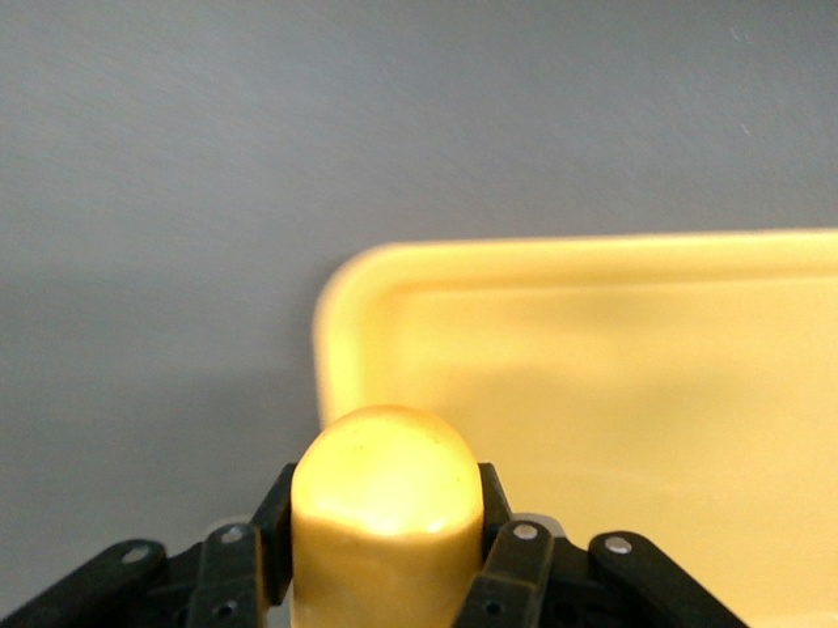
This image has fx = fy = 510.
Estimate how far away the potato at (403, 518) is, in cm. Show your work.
Physical size ≈ 4.9 cm
Opposite edges: (291, 518), (483, 518)
Size in pixels = 483 − 291 = 192 px
Distance from the camera = focal length × physical size ÷ size in pixels = 510 × 4.9 ÷ 192 = 13.0 cm
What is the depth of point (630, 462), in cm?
25.4
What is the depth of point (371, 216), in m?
0.222
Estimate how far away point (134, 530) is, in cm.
25.4
